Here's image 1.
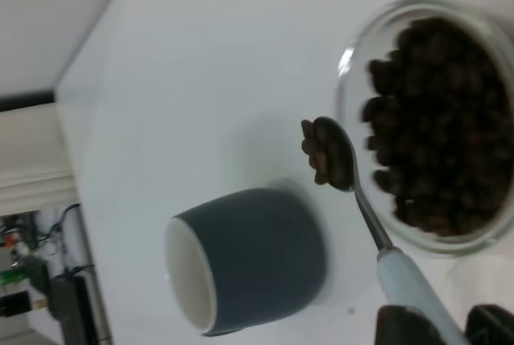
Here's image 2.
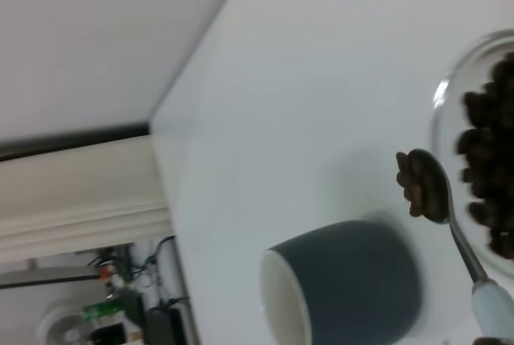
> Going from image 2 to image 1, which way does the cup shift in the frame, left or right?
left
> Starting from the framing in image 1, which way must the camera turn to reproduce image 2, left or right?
left
